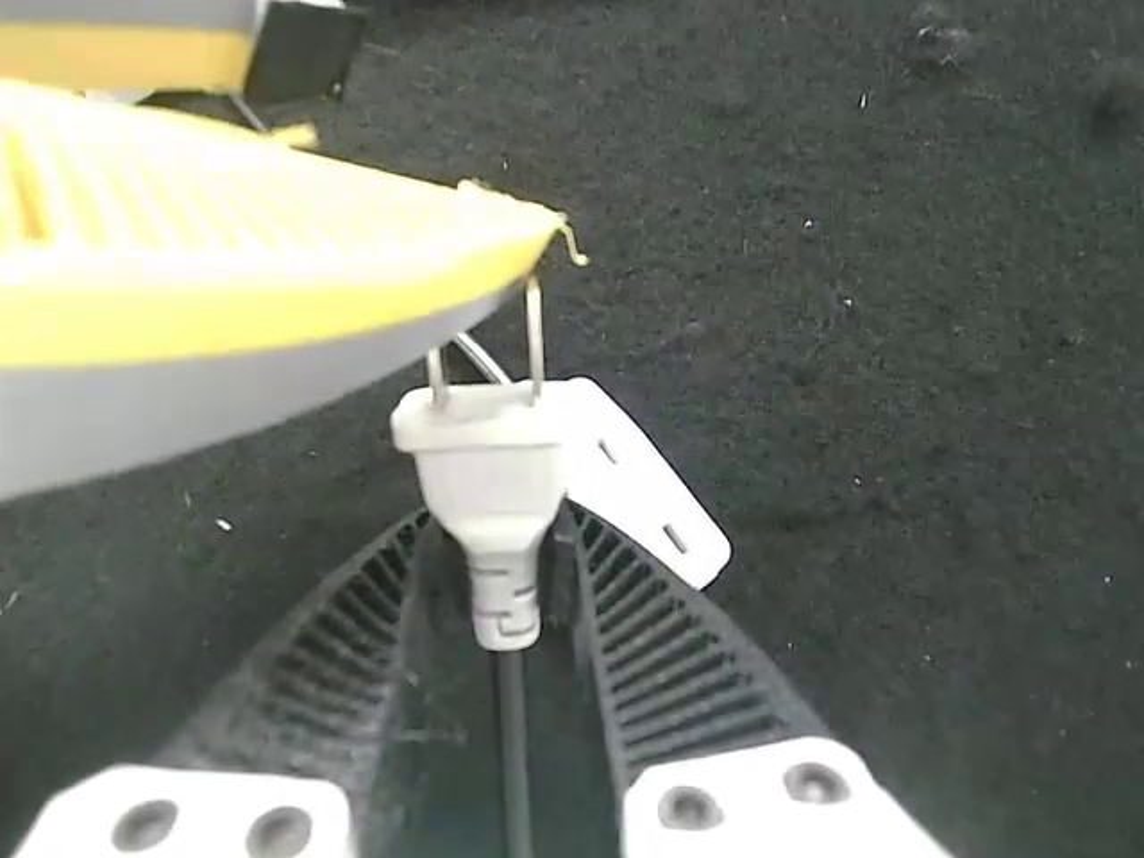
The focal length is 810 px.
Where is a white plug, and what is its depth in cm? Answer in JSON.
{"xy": [483, 442], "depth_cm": 10.9}
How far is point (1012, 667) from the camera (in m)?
0.174
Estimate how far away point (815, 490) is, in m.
0.184
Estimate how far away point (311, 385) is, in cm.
6.8
